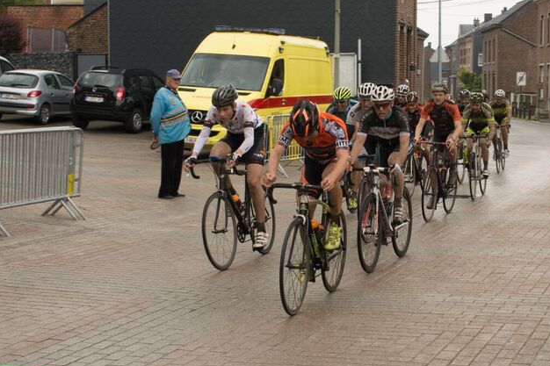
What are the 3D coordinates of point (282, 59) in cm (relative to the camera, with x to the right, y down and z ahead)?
(17, -289, 2321)

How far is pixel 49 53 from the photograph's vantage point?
1565 inches

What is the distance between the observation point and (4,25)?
42662 millimetres

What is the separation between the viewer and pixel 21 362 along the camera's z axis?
21.2ft

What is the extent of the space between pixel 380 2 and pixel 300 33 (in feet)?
10.4

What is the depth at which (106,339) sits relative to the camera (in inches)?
279

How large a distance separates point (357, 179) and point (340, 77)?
1991cm

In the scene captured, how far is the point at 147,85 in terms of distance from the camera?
28.8m

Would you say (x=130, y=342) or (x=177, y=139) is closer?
(x=130, y=342)

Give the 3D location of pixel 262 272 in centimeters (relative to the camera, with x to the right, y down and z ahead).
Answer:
(-12, 87, 969)

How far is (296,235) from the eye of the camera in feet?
25.5

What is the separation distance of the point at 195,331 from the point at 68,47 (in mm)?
35440

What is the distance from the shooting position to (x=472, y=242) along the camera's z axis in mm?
11628

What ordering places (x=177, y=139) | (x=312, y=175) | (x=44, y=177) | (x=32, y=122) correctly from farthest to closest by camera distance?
1. (x=32, y=122)
2. (x=177, y=139)
3. (x=44, y=177)
4. (x=312, y=175)

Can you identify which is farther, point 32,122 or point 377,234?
point 32,122

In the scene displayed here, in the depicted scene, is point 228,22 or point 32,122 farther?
point 228,22

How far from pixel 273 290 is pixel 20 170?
14.7 ft

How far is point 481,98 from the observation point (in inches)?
700

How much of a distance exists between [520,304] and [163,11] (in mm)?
30944

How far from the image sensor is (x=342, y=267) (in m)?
8.84

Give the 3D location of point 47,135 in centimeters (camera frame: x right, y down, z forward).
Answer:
(-281, -59, 1230)

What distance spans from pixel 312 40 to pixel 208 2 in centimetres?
1249

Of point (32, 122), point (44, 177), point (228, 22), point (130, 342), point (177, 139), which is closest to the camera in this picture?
point (130, 342)
